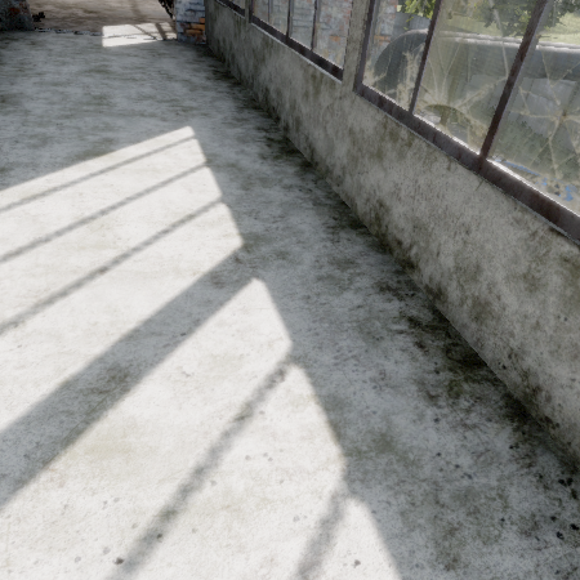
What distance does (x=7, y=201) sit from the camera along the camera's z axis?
308 cm

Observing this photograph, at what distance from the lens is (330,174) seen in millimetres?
3789

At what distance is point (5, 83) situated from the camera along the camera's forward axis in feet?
17.3

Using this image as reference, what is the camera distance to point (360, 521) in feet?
4.76

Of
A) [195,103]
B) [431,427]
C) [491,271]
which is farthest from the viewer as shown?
[195,103]

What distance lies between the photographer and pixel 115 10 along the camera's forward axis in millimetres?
10599

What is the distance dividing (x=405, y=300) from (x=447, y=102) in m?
7.74

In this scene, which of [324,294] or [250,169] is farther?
[250,169]

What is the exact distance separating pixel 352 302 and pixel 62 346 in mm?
1552

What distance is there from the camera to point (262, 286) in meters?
2.54

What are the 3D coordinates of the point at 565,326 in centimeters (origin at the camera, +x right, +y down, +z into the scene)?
(118, 16, 169)

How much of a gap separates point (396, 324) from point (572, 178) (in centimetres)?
2010

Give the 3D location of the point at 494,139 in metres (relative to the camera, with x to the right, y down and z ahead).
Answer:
(1.00, -0.72, 2.01)

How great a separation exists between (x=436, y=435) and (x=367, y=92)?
2.44m

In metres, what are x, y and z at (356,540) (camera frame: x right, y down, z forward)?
(0.24, 0.90, 1.39)

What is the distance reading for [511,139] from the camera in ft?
70.8

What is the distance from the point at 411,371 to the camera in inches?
81.3

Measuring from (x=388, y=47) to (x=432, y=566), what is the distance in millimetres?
9461

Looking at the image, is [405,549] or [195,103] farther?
[195,103]

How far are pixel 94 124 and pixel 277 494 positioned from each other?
4290mm

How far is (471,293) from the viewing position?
7.26 ft

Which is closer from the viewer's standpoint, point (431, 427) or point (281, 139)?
point (431, 427)

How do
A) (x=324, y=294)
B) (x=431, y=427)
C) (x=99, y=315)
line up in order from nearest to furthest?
(x=431, y=427) → (x=99, y=315) → (x=324, y=294)
